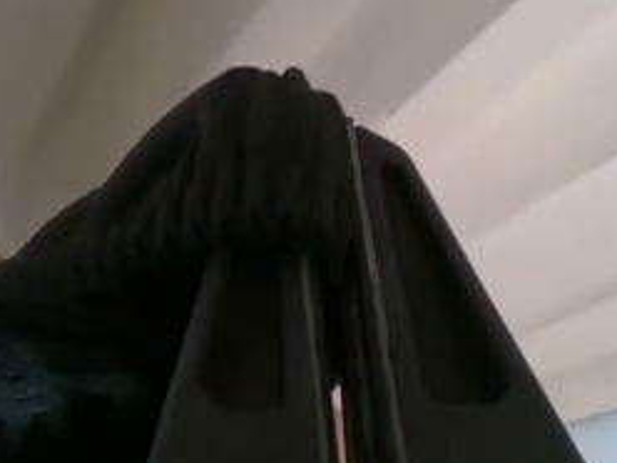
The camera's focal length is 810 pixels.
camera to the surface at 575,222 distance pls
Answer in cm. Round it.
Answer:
84 cm.
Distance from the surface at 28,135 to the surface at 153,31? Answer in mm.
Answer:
307 mm.
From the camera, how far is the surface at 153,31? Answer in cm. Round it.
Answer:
73 cm.
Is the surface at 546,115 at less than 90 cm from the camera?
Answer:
Yes.
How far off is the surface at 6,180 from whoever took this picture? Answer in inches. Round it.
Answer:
42 in.
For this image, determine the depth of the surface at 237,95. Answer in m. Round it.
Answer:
0.12 m.
